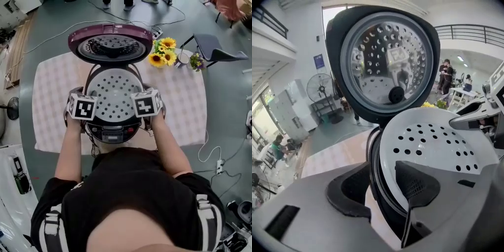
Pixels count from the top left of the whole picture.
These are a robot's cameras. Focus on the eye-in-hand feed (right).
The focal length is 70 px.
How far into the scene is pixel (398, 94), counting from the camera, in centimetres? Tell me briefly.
The estimated depth of pixel (398, 94) from the camera is 17.2 centimetres.
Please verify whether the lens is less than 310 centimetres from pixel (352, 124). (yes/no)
Yes.
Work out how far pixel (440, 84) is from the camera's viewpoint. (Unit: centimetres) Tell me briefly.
The estimated depth of pixel (440, 84) from the camera is 308.5 centimetres.
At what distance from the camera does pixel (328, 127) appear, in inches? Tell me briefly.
The camera is separated from pixel (328, 127) by 79.8 inches.
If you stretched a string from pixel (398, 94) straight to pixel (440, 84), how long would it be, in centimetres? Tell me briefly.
The direct distance between pixel (398, 94) and pixel (440, 84) works out to 504.3 centimetres.
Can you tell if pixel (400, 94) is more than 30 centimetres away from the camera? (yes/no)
No.
